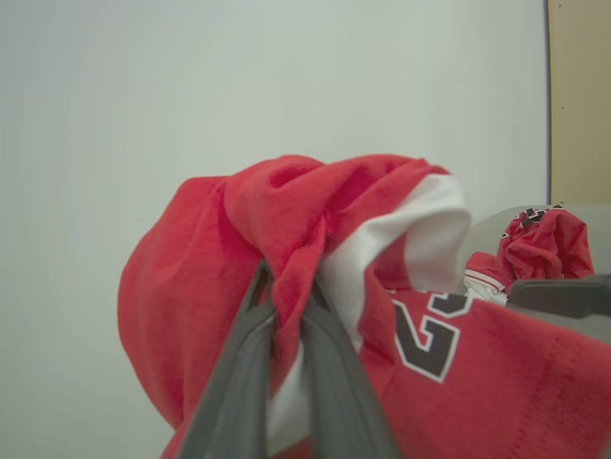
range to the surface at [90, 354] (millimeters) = 473
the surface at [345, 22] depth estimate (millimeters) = 609
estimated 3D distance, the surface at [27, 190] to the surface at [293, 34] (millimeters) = 490
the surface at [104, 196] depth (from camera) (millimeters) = 444
